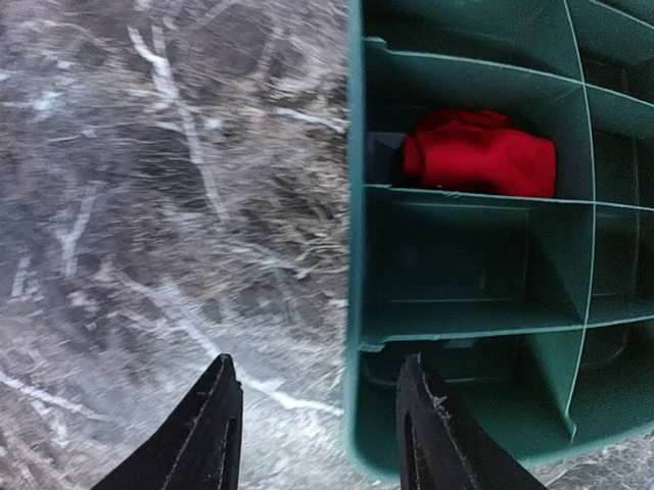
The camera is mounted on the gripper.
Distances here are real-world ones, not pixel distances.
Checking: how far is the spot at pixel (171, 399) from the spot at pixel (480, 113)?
roughly 0.272m
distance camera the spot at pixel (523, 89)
roughly 0.146m
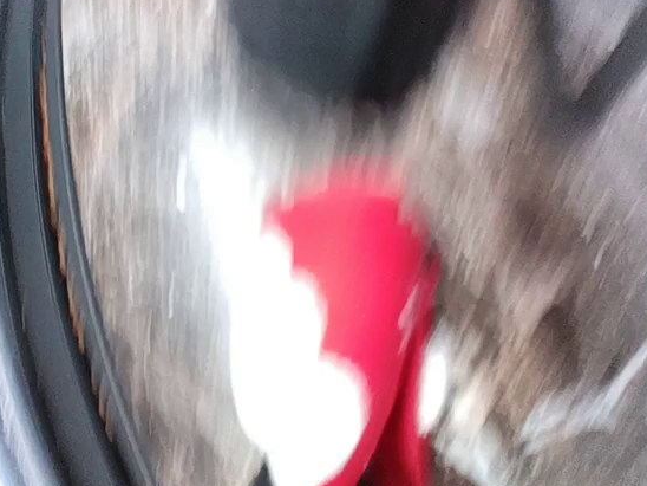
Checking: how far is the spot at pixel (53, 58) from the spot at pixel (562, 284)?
roughly 0.156m
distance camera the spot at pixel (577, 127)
roughly 0.078m
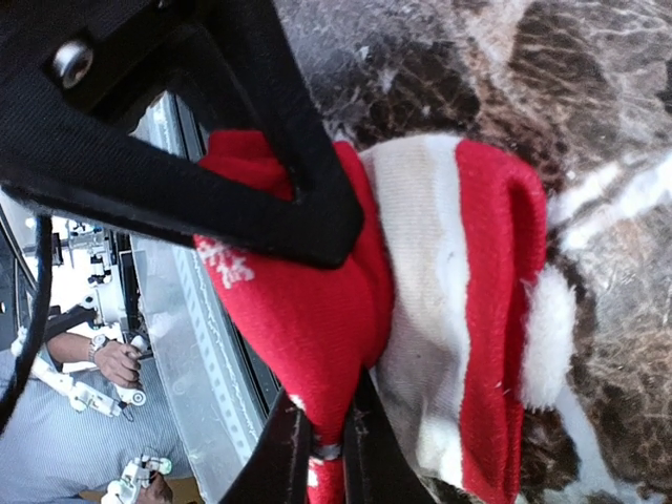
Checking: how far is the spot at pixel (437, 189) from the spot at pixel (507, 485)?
roughly 0.063m
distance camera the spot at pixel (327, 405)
roughly 0.064m
